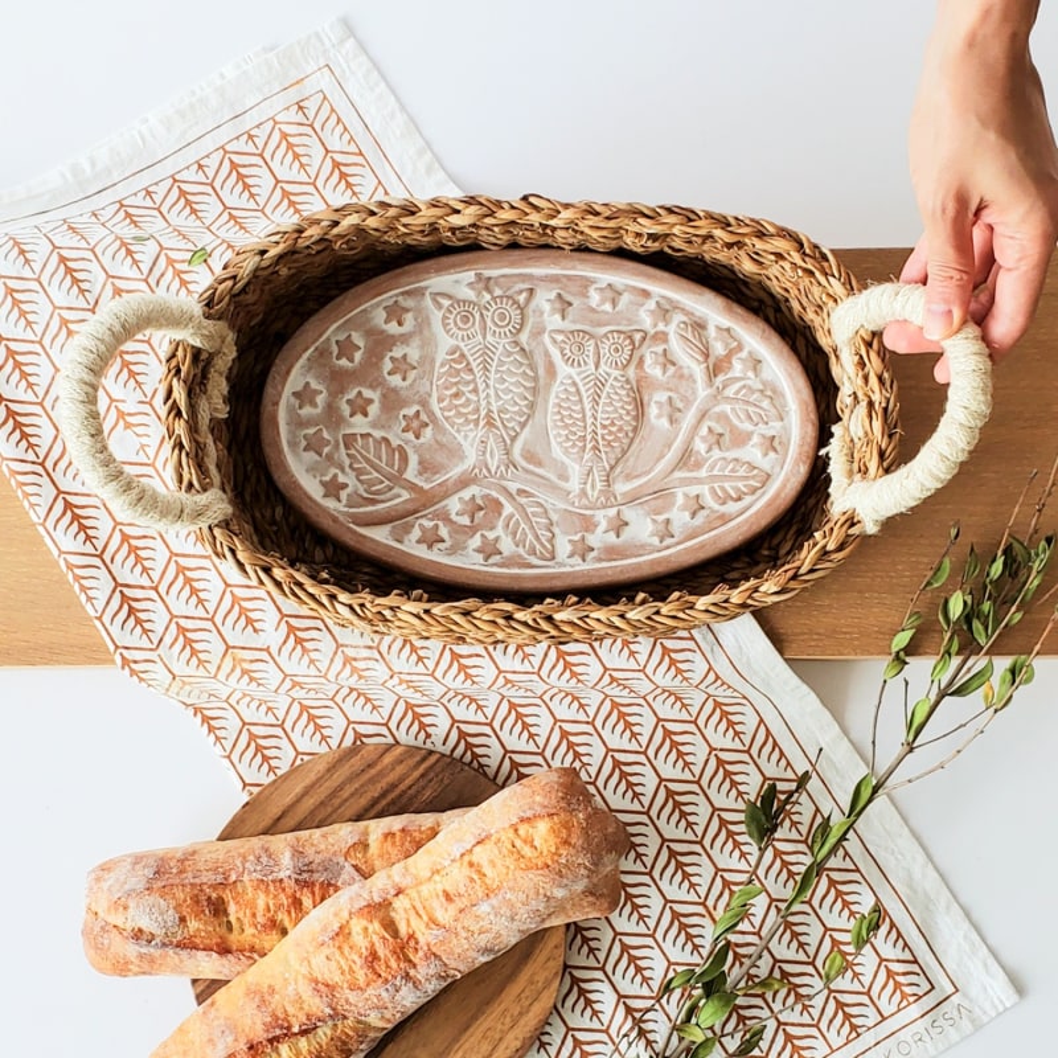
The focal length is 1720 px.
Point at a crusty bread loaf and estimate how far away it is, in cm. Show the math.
Location: (230, 893)
Opposite edges: (85, 940), (463, 811)
Size in the image = √((463 - 85)² + (940 - 811)²) = 399 px
Physical size ≈ 19.1 cm
Depth = focal length · physical size / size in the image = 1720 · 19.1 / 399 = 82.3 cm
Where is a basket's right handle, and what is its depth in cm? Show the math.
Location: (948, 426)
Opposite edges: (898, 513), (922, 288)
Size in the image = √((922 - 898)² + (513 - 288)²) = 226 px
Physical size ≈ 9.9 cm
Depth = focal length · physical size / size in the image = 1720 · 9.9 / 226 = 75.3 cm
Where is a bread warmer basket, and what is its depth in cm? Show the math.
Location: (476, 222)
Opposite edges: (60, 414), (985, 407)
Size in the image = √((985 - 60)² + (414 - 407)²) = 925 px
Physical size ≈ 44.1 cm
Depth = focal length · physical size / size in the image = 1720 · 44.1 / 925 = 82.0 cm
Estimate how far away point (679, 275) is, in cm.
87.3
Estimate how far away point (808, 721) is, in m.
0.862
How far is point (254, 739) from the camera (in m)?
0.866
